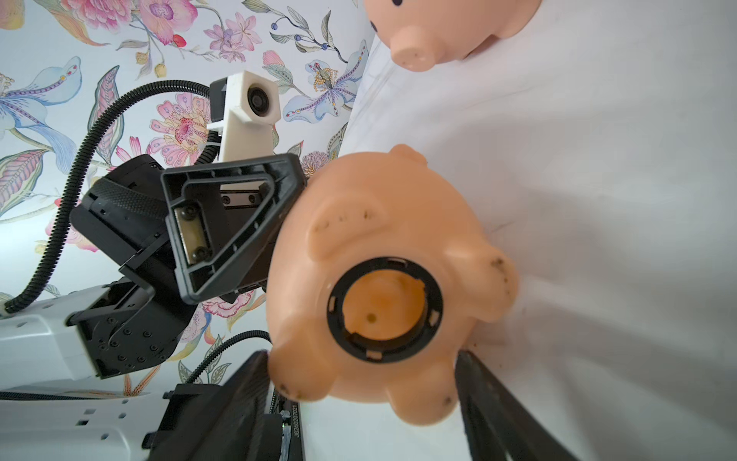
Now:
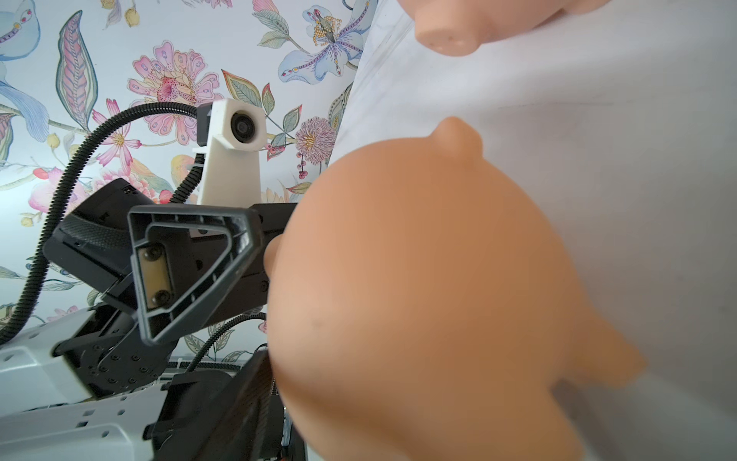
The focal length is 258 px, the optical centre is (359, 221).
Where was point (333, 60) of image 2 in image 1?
[331, 103]
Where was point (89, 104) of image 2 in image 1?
[114, 141]
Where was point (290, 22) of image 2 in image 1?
[294, 72]
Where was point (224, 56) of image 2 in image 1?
hidden
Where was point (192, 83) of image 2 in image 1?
[206, 123]
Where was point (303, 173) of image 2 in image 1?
hidden
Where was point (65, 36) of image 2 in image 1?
[102, 85]
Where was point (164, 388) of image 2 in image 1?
[166, 397]
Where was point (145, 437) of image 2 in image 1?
[144, 446]
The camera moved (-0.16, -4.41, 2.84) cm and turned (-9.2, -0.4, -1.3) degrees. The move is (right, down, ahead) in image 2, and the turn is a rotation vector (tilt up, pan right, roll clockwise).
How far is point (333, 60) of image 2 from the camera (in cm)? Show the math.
Same point in image 1: (331, 103)
Lens distortion: small, but non-square pixels can throw off triangulation
Depth by eye ≈ 52.0 cm
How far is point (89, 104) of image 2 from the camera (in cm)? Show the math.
Same point in image 1: (114, 141)
Lens distortion: small, but non-square pixels can throw off triangulation
Depth by eye ≈ 43.3 cm
